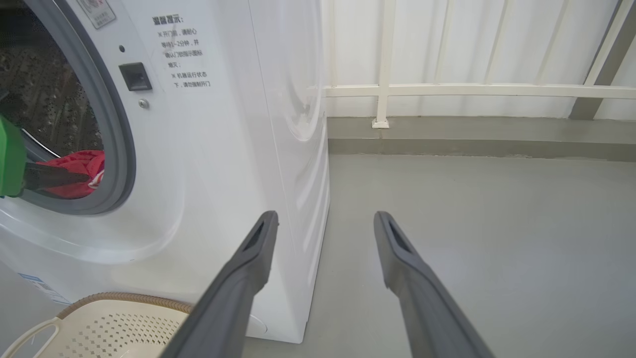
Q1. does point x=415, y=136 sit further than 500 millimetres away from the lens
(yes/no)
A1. yes

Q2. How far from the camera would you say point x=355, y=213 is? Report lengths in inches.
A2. 30.3 inches

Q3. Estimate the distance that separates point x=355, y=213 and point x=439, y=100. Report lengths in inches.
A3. 30.8 inches

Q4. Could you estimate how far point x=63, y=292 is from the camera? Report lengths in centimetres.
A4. 48.0 centimetres

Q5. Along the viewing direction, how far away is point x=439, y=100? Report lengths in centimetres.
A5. 114.1 centimetres

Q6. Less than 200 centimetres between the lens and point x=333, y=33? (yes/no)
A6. yes

